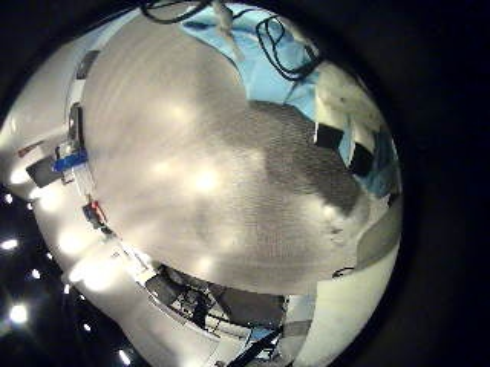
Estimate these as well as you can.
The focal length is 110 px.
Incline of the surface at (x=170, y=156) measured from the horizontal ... 0 degrees
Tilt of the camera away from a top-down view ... 18 degrees
